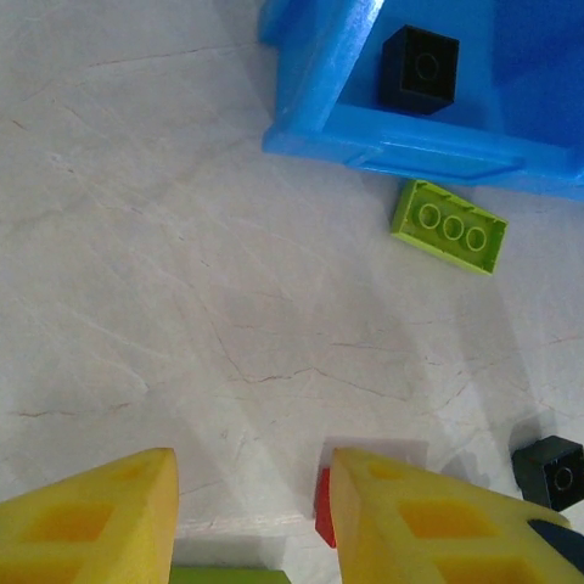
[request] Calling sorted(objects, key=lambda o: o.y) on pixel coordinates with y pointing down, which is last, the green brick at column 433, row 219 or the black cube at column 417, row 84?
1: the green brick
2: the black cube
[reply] 1: the green brick
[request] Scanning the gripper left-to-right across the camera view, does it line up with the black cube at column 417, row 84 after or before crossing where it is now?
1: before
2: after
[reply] 2: after
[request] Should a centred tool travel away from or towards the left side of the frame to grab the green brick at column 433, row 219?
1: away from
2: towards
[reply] 1: away from
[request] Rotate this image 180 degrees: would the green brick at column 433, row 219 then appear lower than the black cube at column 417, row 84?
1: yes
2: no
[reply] 2: no
